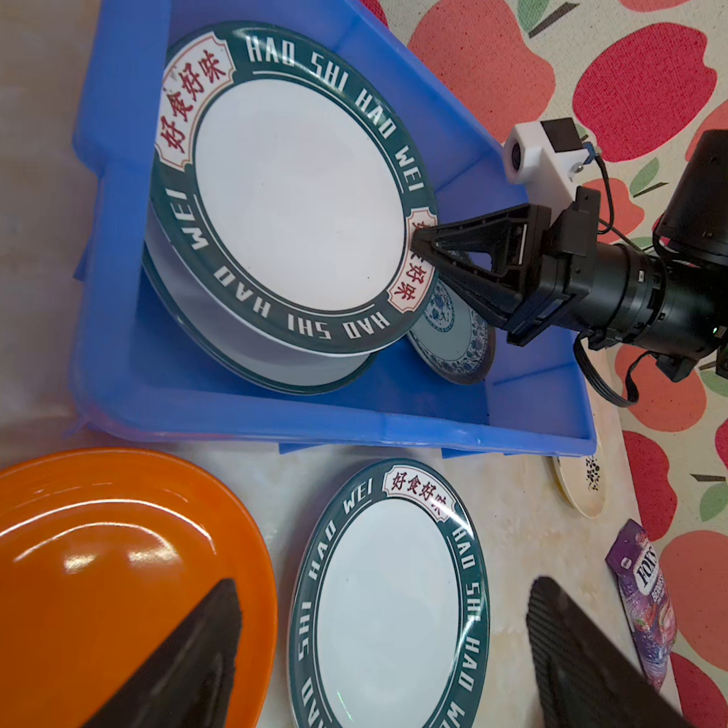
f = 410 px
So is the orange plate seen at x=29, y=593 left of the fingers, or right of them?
Left
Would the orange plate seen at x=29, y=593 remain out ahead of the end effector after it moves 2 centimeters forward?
Yes
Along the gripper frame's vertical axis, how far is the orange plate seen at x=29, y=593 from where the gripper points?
Down by 5.1 centimeters
